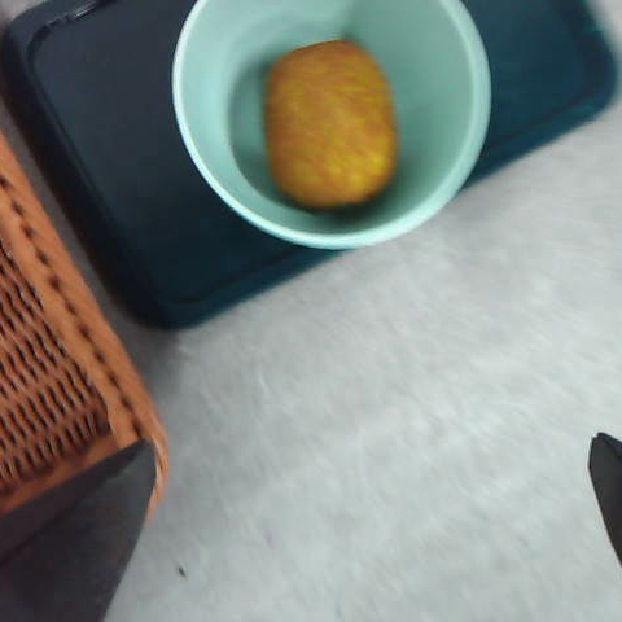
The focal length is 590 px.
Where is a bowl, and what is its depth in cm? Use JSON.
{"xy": [426, 46], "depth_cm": 26.2}
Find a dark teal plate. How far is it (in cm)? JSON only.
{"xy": [87, 65], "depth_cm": 27.8}
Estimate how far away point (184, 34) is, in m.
0.226
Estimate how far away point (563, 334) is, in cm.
29.5
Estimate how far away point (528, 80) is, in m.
0.295
